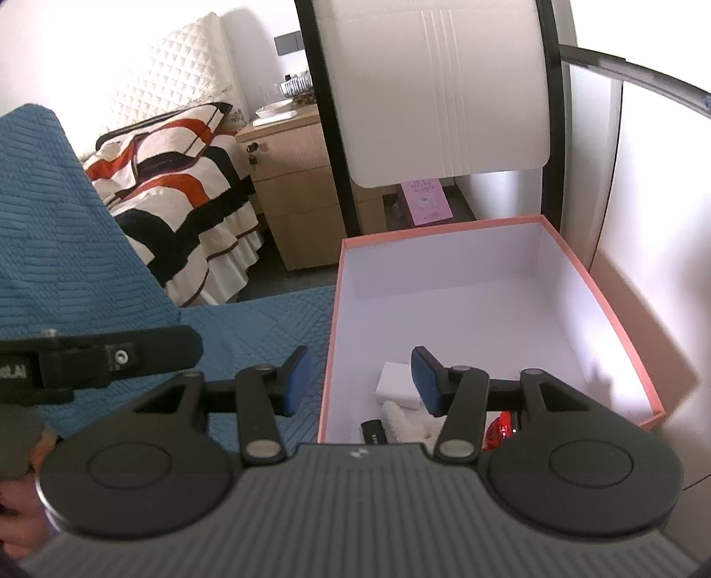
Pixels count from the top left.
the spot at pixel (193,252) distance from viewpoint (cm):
75
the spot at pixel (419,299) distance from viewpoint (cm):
51
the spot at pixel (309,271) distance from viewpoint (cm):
127
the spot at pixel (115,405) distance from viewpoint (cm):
39
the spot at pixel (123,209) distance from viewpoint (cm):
66
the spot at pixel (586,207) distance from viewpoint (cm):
38
